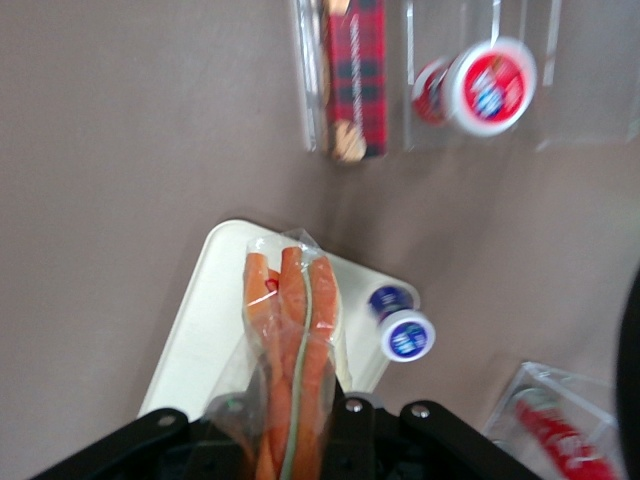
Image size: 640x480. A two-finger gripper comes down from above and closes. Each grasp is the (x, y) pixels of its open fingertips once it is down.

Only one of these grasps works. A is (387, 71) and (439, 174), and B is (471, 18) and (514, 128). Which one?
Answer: B

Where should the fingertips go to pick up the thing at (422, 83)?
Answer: [[469, 146], [472, 31]]

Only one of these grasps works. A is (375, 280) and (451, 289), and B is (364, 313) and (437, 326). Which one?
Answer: B

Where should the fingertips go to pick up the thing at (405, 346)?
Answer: [[369, 342], [430, 307]]

